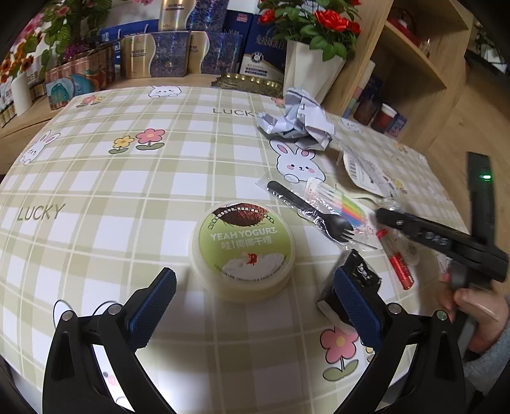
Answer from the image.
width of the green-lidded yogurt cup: 0.081 m.
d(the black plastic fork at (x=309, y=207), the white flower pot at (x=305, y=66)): 0.433 m.
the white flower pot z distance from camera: 0.399 m.
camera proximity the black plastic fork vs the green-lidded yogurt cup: The green-lidded yogurt cup.
